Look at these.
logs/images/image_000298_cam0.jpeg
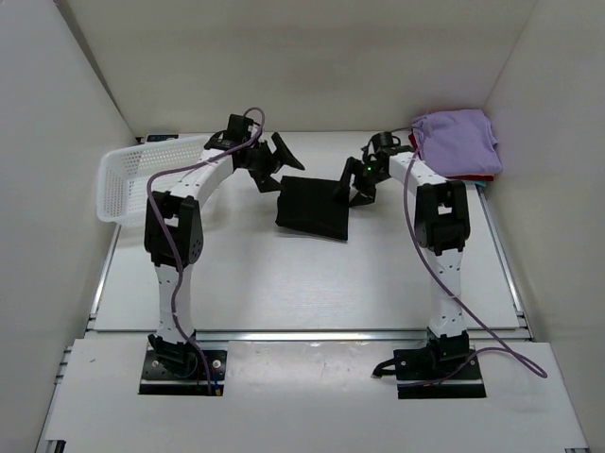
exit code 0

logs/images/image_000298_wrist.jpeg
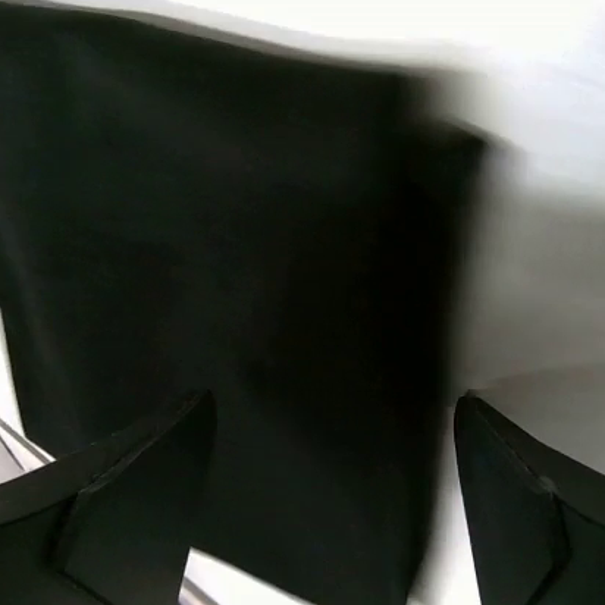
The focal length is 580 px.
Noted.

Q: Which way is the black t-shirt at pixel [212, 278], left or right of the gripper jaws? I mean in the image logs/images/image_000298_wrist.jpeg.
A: left
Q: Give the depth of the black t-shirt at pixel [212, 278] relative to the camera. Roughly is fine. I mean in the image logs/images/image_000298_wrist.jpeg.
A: around 168 millimeters
